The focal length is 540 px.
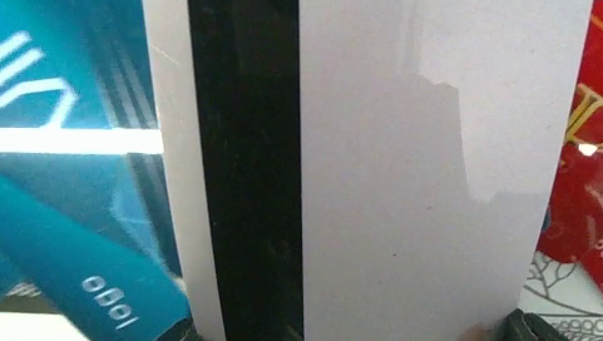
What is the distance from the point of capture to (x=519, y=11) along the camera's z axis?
0.205 ft

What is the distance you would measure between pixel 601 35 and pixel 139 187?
7.0 cm

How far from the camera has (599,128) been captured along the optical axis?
0.073 m

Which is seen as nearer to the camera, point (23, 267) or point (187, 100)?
point (187, 100)

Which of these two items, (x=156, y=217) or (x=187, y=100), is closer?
(x=187, y=100)

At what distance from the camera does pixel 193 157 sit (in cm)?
7.2

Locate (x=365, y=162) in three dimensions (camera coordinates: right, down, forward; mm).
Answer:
(9, -1, 72)

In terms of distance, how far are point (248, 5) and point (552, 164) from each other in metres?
0.046

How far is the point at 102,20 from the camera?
74 mm

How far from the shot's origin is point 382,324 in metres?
0.083

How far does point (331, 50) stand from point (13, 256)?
0.223 feet

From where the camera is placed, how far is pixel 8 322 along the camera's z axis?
108 millimetres

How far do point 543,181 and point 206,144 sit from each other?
0.047m

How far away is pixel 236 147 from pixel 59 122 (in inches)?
1.17

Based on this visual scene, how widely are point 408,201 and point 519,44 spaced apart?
0.083ft

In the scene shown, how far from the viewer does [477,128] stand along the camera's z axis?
6.9cm

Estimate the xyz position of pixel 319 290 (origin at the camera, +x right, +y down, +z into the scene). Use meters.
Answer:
(0.003, 0.018, 0.080)

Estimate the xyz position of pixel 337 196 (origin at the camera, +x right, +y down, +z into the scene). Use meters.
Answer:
(0.005, 0.003, 0.074)

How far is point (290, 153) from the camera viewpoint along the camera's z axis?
2.80 inches

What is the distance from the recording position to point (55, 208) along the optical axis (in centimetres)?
9.0

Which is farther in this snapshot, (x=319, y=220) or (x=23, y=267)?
(x=23, y=267)
